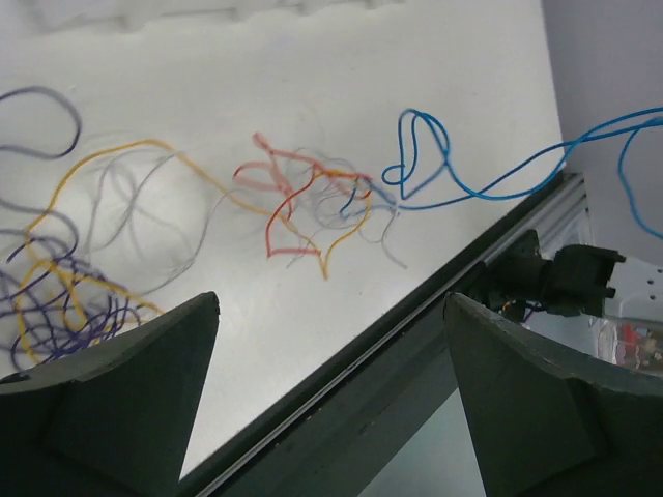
Say the depth of the surface at (122, 422). No need to be exact.
=> It's roughly 85 mm from the lens.
What is the true 3D distance from the surface at (167, 38) to the surface at (630, 217)? No need to be exact.
=> About 803 mm.
Determine whether the surface at (552, 51) or the surface at (224, 367) is closer to the camera.
=> The closer one is the surface at (224, 367).
What's the distance from my viewpoint to the surface at (630, 217)? No need to be exact.
=> 731 mm, roughly.
Nearer to camera: the surface at (167, 38), or the surface at (277, 41)?
=> I'd say the surface at (167, 38).
How far into the scene is the surface at (205, 474), counting from the camera? No need to be exact.
=> I'd estimate 358 mm.
Please determine how far apart the surface at (122, 422) and the surface at (205, 474) are. No need to be exact.
=> roughly 321 mm
